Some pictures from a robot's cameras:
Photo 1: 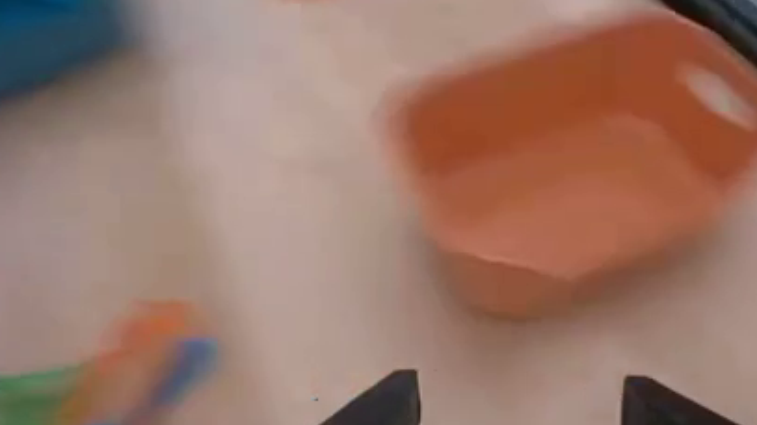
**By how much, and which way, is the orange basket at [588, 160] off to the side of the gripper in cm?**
Estimate: 4.9 cm to the right.

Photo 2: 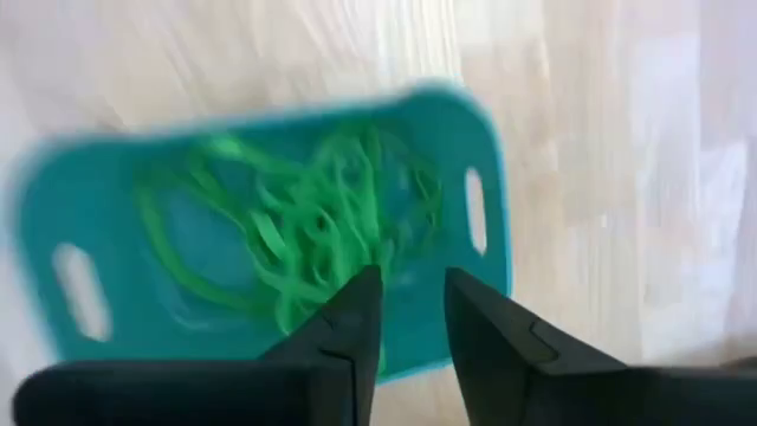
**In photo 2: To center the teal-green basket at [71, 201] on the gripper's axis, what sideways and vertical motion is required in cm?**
You'd go 14.4 cm to the left and 0.4 cm up.

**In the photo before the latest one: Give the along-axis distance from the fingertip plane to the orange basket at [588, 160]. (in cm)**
21.0 cm in the pointing direction.

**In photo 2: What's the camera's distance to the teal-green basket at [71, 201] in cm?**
Maybe 16.3 cm.

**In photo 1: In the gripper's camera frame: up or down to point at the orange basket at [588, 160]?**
It has to go up to point at the orange basket at [588, 160].

